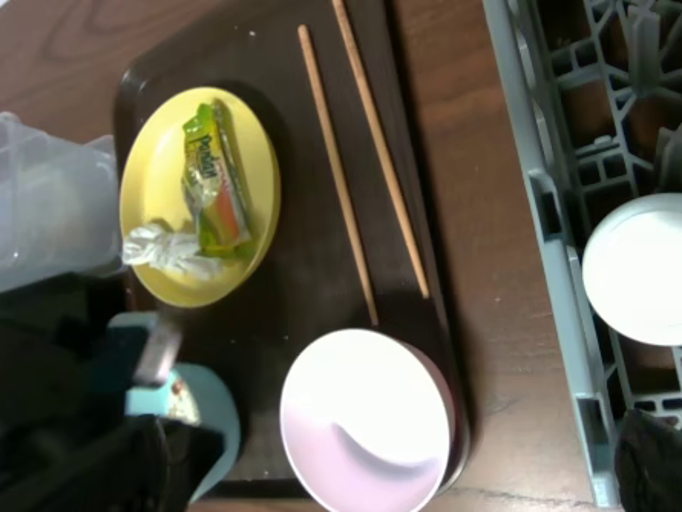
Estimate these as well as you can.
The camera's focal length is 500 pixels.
Q: Looking at the gripper, is the brown serving tray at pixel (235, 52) off to its left or its right?
A: Confirmed: left.
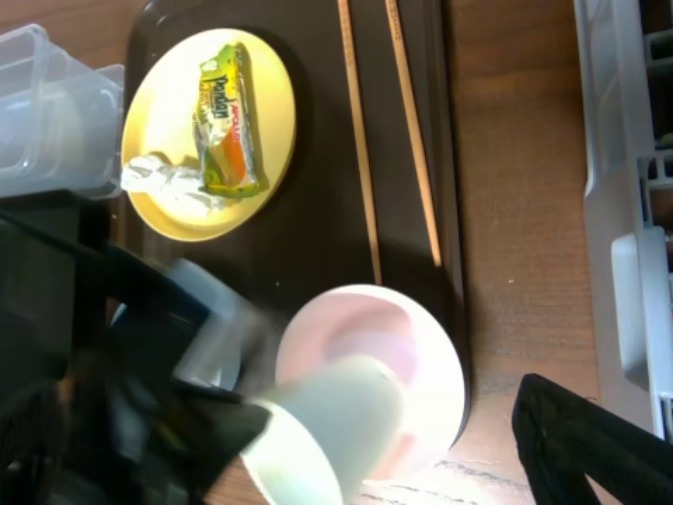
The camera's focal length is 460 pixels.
Q: Looking at the gripper, is the snack wrapper at pixel (223, 142) off to its left or its right?
A: Confirmed: left.
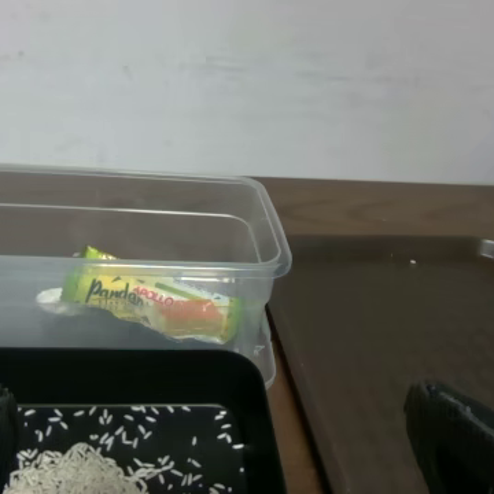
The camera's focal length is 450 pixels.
Q: Looking at the gripper, is the brown serving tray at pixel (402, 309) off to its left or its right?
A: Confirmed: right.
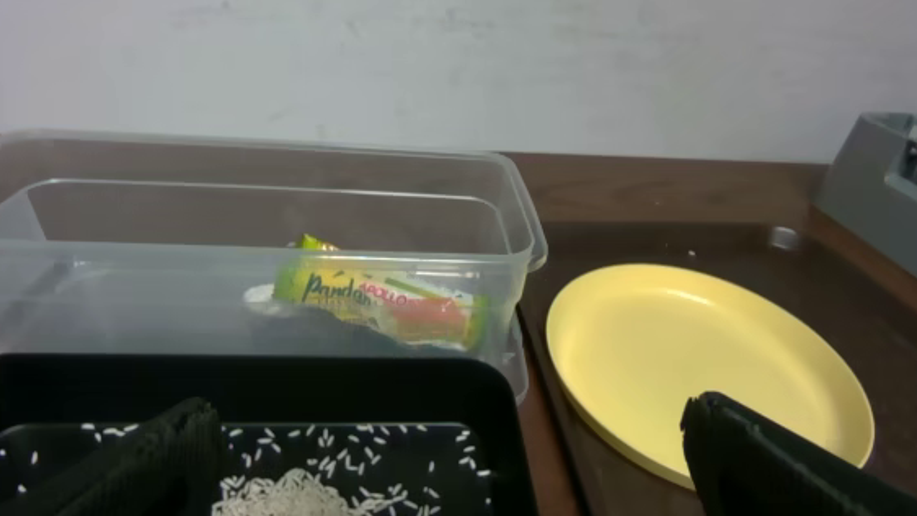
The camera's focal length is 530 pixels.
Q: Looking at the gripper, is the black tray at pixel (12, 404) off to its left or its right?
A: Confirmed: left.
